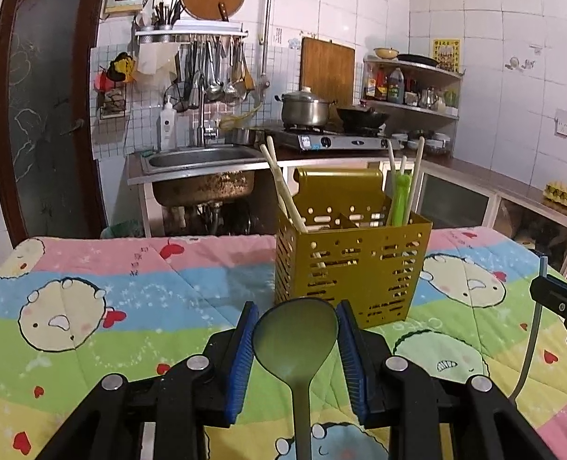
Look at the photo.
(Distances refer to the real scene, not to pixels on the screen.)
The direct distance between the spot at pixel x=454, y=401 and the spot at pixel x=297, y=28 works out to 1.922m.
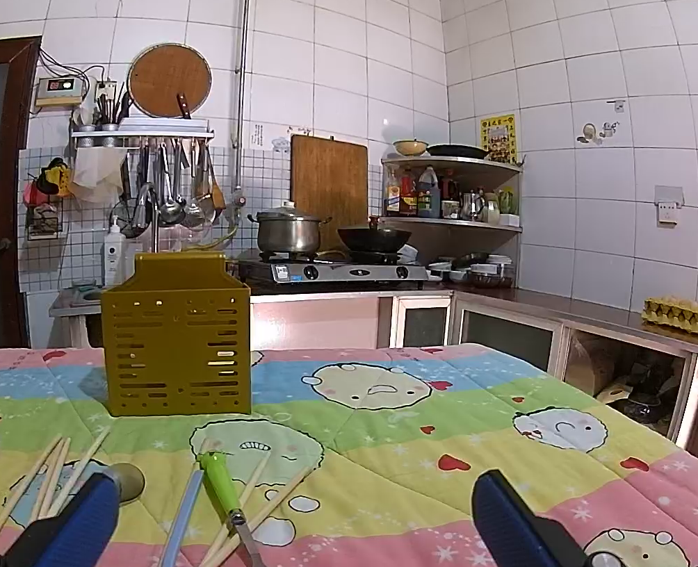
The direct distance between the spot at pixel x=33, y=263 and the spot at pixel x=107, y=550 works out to 1.662m.
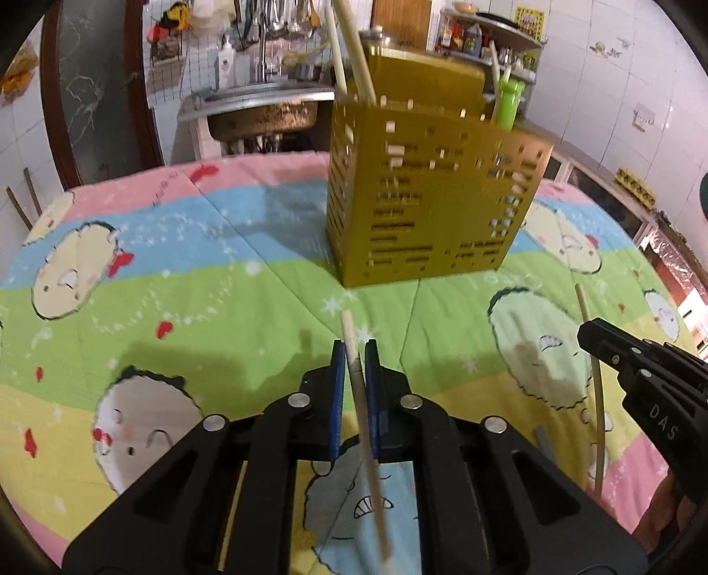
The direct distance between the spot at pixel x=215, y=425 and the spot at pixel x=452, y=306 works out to 0.174m.
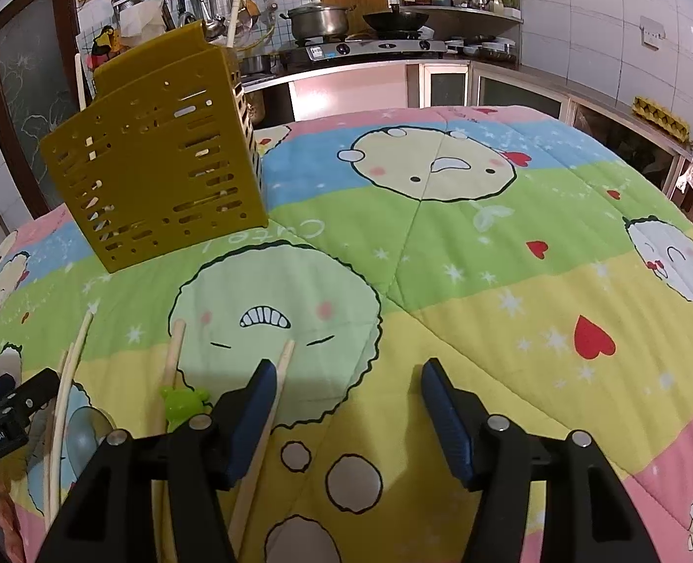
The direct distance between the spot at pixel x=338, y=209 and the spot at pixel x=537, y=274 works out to 0.135m.
